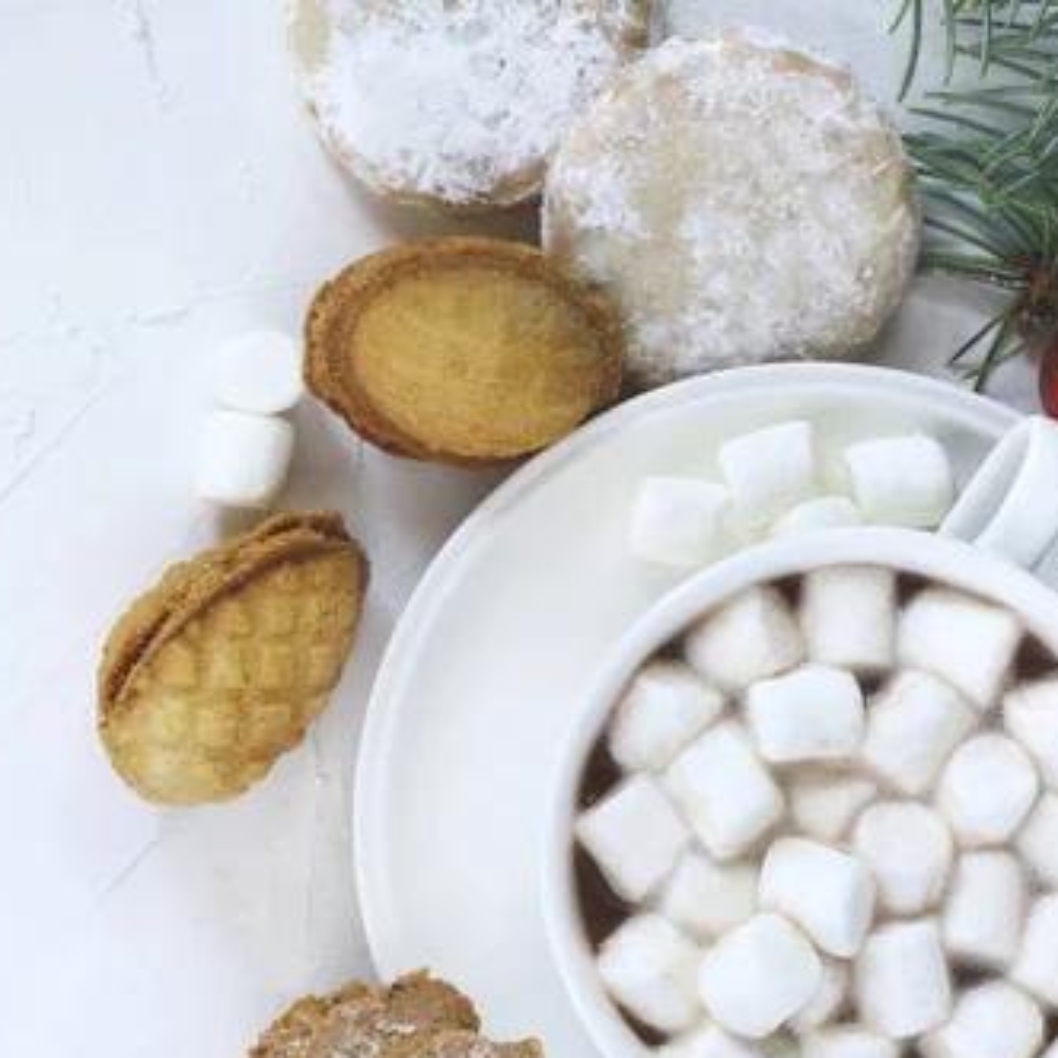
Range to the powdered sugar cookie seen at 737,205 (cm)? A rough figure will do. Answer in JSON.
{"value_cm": 54}
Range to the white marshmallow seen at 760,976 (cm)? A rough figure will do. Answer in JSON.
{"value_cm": 50}
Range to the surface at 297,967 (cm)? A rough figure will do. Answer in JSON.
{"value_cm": 58}
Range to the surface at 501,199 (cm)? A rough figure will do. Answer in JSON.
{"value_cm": 56}
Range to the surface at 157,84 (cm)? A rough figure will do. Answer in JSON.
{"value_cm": 57}
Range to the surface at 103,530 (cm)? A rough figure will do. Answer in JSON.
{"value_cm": 58}
